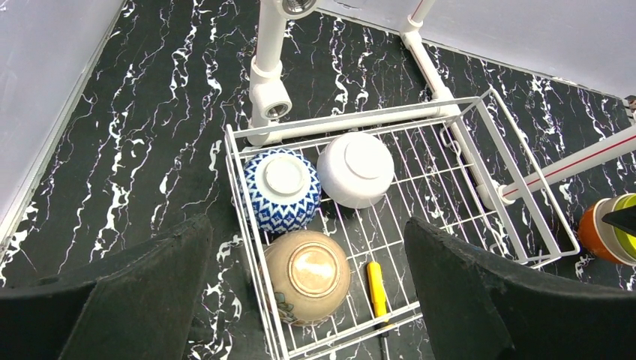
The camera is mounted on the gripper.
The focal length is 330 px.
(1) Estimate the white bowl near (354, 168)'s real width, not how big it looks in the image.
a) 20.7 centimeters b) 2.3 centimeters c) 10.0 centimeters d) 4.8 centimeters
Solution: c
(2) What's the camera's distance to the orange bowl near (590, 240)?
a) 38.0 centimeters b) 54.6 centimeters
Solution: b
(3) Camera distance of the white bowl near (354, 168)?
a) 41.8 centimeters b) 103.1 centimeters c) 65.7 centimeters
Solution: a
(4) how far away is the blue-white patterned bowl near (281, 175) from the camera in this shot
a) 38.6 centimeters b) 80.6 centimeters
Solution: a
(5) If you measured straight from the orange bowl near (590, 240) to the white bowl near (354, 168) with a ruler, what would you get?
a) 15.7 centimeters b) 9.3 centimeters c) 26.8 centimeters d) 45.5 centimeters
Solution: d
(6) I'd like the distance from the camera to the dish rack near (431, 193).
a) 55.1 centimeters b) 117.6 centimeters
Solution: a
